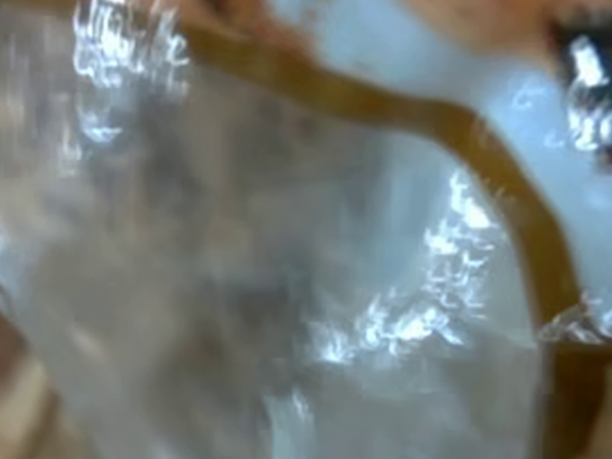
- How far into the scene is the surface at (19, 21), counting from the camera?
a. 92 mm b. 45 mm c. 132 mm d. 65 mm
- c
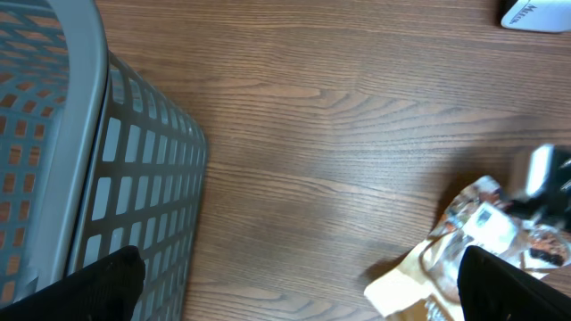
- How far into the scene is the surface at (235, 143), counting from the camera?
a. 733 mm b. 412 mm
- b
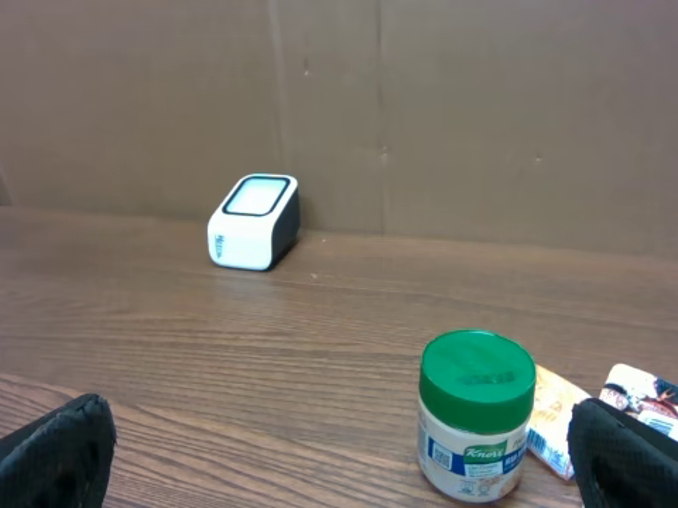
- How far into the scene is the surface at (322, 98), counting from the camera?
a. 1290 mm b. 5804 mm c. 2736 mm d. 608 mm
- d
